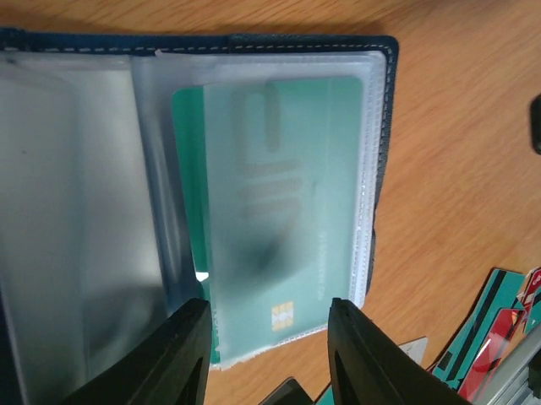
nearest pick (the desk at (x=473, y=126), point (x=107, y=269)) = point (x=107, y=269)
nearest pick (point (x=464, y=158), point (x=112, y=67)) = point (x=112, y=67)
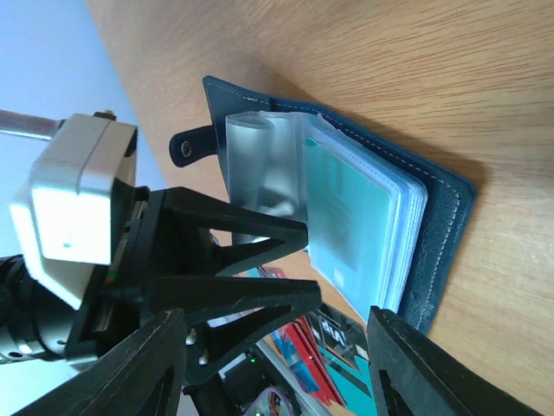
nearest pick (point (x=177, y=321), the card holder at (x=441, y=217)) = point (x=177, y=321)
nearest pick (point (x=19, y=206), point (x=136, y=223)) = point (x=19, y=206)
